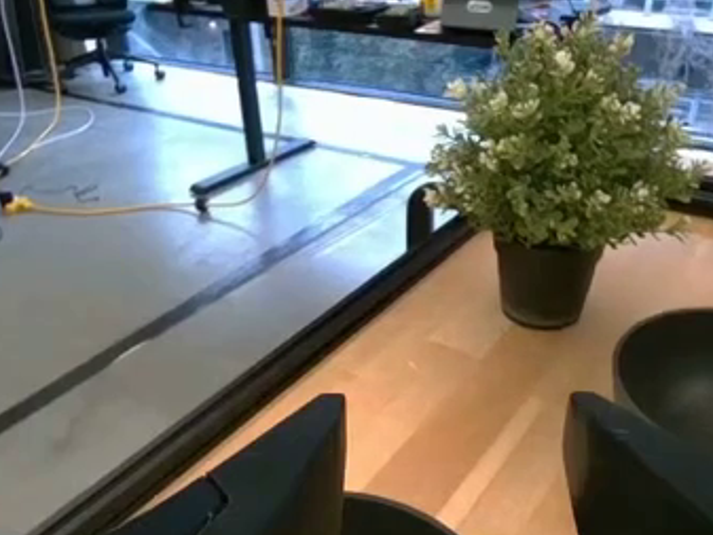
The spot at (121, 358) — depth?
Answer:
Maybe 2.0 m.
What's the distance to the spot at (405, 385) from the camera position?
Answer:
The camera is 0.5 m from the spot at (405, 385).
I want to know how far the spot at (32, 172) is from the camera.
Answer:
3.3 m, roughly.
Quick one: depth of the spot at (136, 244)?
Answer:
Close to 2.7 m.
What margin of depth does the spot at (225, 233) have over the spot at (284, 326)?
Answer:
That's about 0.6 m.
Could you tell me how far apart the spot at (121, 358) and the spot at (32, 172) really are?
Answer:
Roughly 1.7 m.
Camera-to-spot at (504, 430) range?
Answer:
The camera is 0.4 m from the spot at (504, 430).
